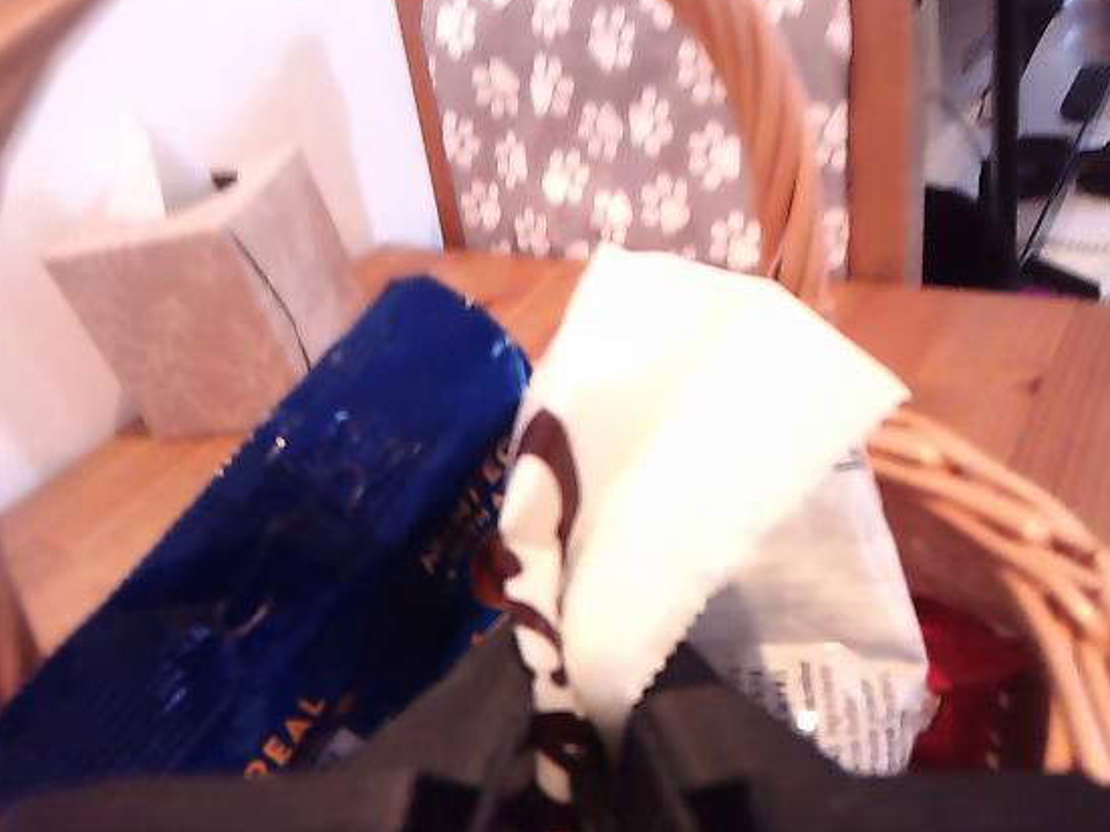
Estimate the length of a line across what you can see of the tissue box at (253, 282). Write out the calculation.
Physical size ≈ 13.9 cm
Endpoints: (103, 351), (341, 243)
Apparent size = √((341 − 103)² + (351 − 243)²) = 261 px
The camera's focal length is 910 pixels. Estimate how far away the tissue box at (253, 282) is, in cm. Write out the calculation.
Depth = focal length × physical size / apparent size = 910 × 13.9 / 261 = 48.5 cm
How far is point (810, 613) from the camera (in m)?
0.120
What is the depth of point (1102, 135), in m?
1.144
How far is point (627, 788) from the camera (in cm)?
9.6
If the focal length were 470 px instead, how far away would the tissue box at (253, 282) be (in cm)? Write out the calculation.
Depth = focal length × physical size / apparent size = 470 × 13.9 / 261 = 25.0 cm
